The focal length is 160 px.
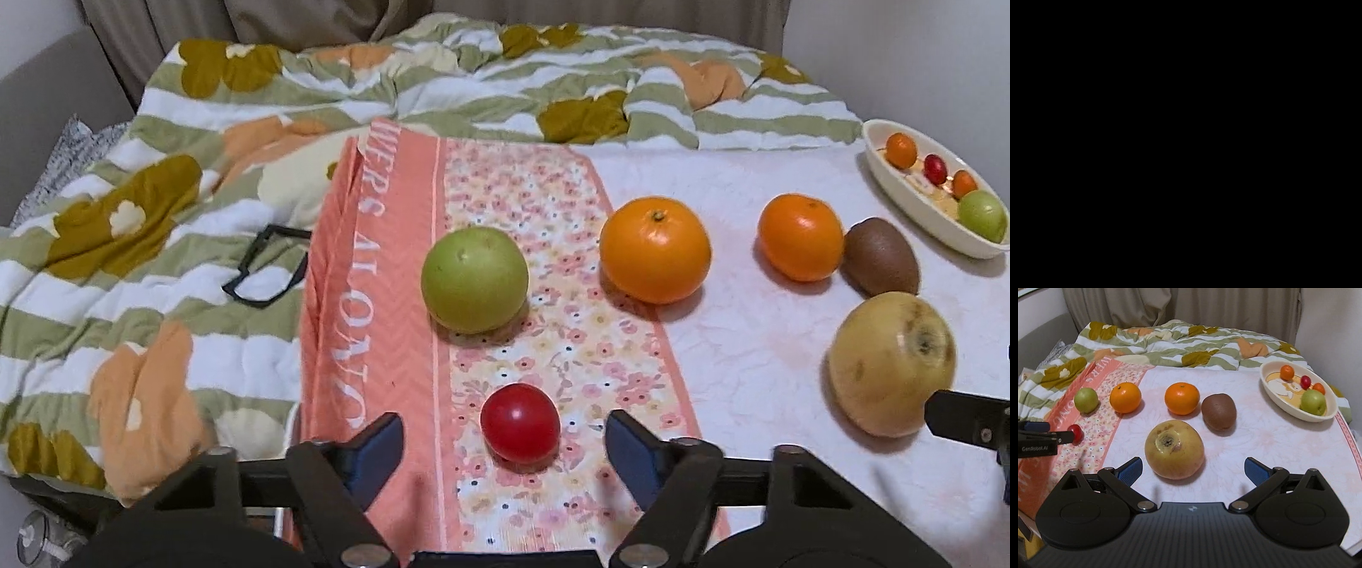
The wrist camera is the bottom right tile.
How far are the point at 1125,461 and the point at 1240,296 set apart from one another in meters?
1.419

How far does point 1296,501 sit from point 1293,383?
35.8 cm

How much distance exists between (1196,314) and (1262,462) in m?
1.402

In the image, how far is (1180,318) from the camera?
120.1cm

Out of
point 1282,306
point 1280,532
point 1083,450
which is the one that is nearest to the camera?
point 1280,532

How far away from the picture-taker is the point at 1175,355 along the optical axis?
2.514 feet

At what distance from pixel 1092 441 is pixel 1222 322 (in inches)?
55.27

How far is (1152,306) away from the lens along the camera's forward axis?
40.15 inches

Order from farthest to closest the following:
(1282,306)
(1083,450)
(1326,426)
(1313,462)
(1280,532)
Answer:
(1282,306) > (1326,426) > (1083,450) > (1313,462) > (1280,532)

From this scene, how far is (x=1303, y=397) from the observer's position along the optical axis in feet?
0.799

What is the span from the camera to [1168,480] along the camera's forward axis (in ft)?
0.637

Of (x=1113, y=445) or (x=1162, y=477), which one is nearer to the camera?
(x=1162, y=477)

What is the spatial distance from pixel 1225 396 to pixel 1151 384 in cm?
16.9

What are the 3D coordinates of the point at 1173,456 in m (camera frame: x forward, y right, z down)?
(0.161, -0.019, 0.037)

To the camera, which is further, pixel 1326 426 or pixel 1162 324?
pixel 1162 324

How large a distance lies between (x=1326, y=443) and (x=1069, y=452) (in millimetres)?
462

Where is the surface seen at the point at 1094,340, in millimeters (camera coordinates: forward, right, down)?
(851, -667, -548)

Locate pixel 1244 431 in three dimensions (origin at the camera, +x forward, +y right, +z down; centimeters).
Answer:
(24.3, 8.3, 1.8)

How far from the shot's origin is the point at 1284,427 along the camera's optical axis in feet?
0.807

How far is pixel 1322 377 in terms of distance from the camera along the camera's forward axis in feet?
2.563

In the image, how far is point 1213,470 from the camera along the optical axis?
202mm

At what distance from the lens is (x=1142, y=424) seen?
25.7 centimetres
